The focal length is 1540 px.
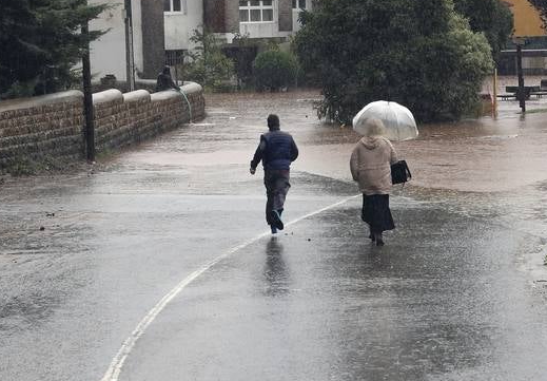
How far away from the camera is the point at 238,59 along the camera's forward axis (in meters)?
65.5

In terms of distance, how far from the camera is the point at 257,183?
2517 cm

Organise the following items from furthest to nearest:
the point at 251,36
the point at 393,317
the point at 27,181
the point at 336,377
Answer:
the point at 251,36
the point at 27,181
the point at 393,317
the point at 336,377

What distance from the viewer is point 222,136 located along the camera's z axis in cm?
3682

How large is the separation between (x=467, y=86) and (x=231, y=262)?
81.8 feet

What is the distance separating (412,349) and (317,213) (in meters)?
10.2

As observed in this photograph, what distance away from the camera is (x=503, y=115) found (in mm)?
42531

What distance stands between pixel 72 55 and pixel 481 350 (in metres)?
20.5

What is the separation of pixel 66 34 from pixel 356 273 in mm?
16137

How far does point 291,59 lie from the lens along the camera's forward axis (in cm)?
5977

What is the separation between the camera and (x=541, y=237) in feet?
58.8

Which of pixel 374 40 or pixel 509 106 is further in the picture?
pixel 509 106

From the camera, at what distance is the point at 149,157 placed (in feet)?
102

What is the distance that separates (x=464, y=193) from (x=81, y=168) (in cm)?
835

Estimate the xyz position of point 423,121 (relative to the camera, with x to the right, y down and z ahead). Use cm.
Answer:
(389, -178, 3990)

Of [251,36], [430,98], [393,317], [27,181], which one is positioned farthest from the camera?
[251,36]

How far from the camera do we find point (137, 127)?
35.6 meters

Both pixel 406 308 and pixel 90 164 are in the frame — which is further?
pixel 90 164

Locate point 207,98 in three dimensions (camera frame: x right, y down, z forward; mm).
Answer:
(-2381, -3310, 56007)

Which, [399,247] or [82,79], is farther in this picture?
[82,79]

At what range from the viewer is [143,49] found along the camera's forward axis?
2582 inches

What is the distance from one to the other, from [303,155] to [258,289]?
56.7 feet

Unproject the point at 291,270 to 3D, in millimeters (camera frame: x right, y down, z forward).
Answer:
(177, 787, 15180)
